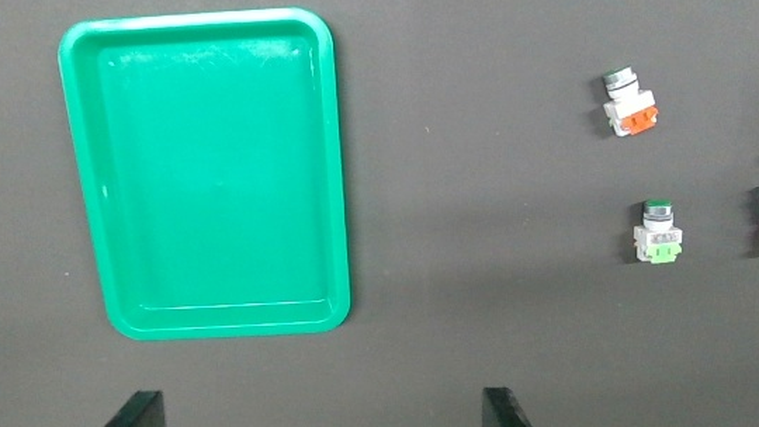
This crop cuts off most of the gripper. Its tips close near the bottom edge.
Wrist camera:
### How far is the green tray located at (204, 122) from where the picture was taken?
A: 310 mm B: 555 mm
B

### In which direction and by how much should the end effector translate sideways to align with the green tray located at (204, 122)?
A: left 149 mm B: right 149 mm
A

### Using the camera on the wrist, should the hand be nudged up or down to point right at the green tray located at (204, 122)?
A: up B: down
A

